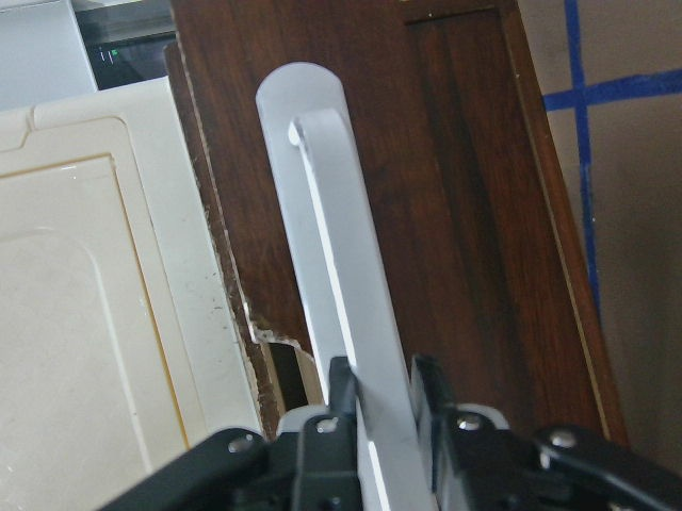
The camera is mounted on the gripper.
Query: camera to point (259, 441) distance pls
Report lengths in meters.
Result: 0.105 m
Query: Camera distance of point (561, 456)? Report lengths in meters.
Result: 0.099 m
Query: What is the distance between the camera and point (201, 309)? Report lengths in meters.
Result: 0.269 m
